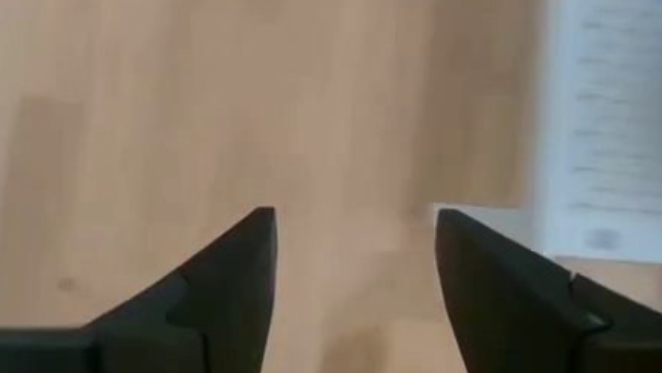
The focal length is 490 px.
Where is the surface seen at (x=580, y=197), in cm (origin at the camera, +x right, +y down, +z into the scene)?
(12.1, 0.5, 24.2)

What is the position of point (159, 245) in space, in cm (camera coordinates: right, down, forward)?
(-12.4, 4.3, 35.3)

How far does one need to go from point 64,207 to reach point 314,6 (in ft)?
0.791

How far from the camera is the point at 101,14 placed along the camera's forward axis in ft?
1.171

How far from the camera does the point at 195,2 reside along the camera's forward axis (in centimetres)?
37.0

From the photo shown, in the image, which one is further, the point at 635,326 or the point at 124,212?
the point at 124,212

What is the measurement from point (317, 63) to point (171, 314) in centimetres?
34.0

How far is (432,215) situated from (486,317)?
12.20 inches

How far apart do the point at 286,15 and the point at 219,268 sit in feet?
1.114

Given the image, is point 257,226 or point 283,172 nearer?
point 257,226

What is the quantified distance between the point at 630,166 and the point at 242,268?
0.775 ft

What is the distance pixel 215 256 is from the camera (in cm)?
8.1

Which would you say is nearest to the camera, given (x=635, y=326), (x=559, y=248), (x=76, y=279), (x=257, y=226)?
(x=635, y=326)

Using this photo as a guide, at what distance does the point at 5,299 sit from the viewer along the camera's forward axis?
332mm

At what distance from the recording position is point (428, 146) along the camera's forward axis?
0.395 m

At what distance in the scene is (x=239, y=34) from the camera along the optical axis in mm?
374

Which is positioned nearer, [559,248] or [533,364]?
[533,364]

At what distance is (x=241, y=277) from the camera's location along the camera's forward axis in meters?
0.074

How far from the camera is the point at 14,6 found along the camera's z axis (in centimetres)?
34.6

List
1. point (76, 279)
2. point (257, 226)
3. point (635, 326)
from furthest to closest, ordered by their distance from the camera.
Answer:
point (76, 279) > point (257, 226) > point (635, 326)

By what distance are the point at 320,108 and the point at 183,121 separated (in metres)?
0.104

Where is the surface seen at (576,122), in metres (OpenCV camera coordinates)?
(0.120, -0.032, 0.243)

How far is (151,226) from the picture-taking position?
0.353 m
